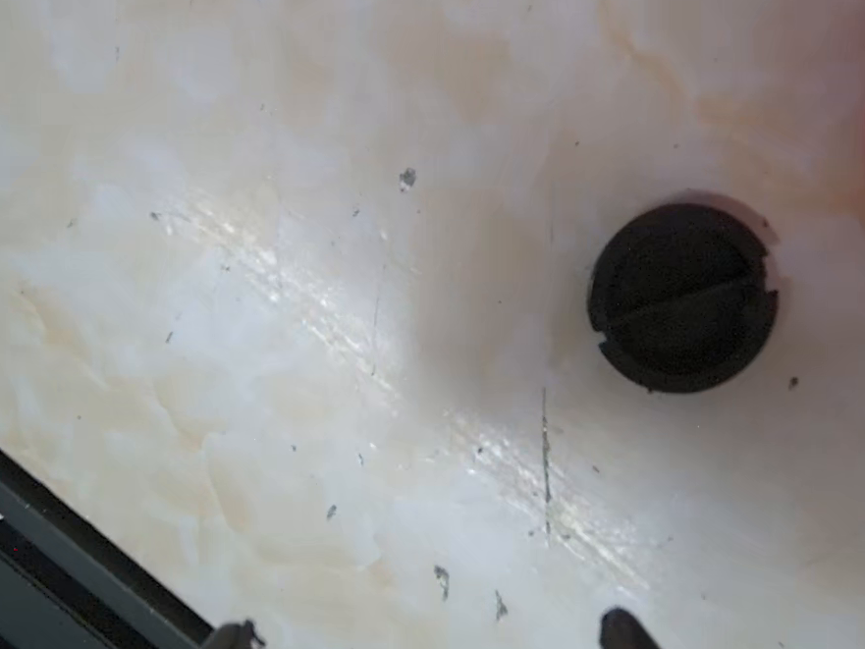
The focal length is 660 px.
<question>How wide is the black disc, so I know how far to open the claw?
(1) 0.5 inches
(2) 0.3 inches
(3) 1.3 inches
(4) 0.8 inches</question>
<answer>3</answer>
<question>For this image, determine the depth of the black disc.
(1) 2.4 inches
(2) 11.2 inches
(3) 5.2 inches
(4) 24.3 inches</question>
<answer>3</answer>
